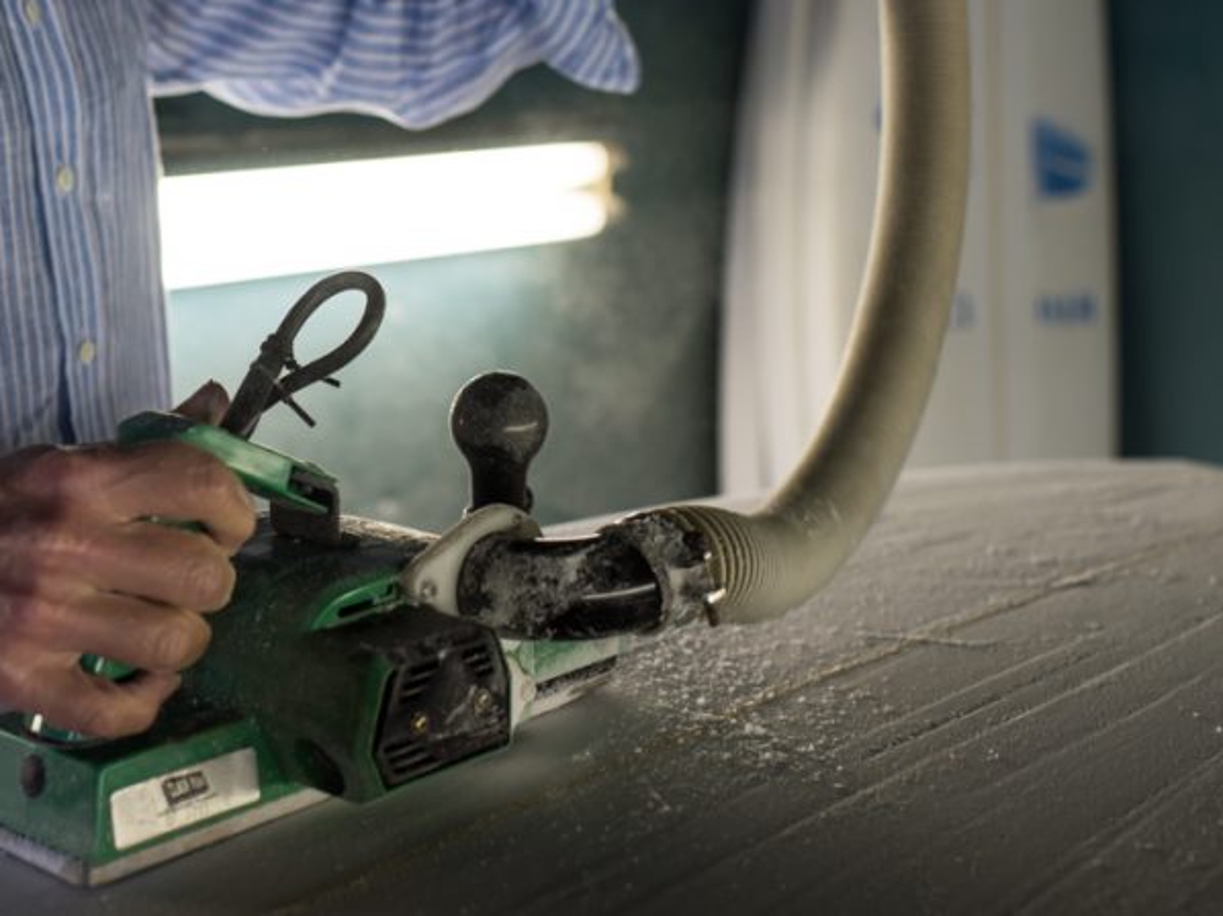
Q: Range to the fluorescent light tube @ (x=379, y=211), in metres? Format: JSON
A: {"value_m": 2.15}
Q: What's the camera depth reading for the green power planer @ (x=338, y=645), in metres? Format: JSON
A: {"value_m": 1.10}
